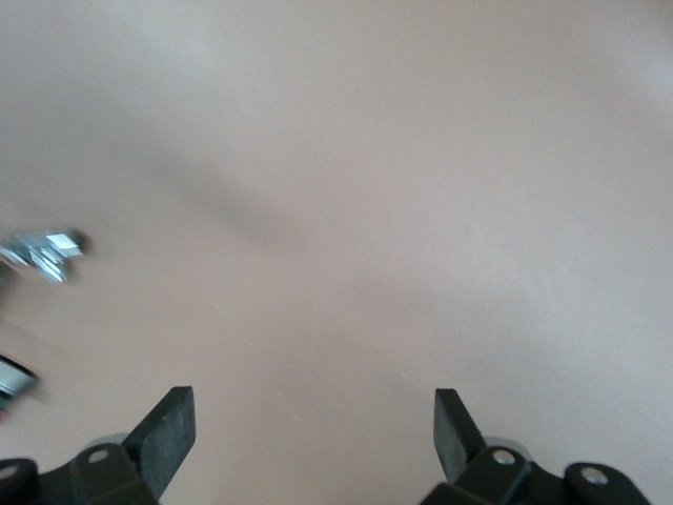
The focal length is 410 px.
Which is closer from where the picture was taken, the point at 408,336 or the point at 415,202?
the point at 415,202

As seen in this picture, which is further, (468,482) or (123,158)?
(123,158)

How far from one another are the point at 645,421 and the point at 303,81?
1.463 feet

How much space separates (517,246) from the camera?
356mm

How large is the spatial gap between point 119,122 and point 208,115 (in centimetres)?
7.4

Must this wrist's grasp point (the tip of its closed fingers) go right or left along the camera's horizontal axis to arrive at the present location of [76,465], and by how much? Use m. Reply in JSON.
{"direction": "left", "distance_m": 0.055}

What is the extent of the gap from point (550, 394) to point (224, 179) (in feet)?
1.170

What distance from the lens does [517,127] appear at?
33.6 centimetres

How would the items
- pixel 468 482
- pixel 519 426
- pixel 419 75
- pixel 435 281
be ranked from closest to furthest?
pixel 468 482 → pixel 419 75 → pixel 435 281 → pixel 519 426

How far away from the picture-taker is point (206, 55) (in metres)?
0.323

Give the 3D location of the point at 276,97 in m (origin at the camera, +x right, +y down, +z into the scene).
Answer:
(-0.052, -0.129, 0.329)

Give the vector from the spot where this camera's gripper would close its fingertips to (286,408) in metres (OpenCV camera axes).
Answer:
(-0.040, 0.080, 0.217)

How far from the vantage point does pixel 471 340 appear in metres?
0.371

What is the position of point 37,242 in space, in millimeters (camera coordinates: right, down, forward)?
(-252, -12, 337)

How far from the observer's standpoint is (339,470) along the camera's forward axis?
1.294ft

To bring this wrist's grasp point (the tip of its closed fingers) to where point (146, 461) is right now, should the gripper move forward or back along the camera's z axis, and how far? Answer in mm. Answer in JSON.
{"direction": "back", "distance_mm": 49}

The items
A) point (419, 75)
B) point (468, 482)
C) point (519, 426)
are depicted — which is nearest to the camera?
point (468, 482)

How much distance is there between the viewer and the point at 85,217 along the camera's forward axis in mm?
345

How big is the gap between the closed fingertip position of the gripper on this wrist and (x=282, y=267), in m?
0.203

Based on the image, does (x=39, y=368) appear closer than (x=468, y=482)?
No

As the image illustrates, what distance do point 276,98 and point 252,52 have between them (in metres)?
0.039

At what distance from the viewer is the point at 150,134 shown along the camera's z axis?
0.333 metres

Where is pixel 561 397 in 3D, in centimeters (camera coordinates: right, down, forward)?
(21.0, 13.3, 38.4)

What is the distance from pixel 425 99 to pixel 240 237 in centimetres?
19.2

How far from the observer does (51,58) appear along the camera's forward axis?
1.056 ft

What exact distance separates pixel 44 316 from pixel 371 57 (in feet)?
1.186

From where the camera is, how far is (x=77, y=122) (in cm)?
33.1
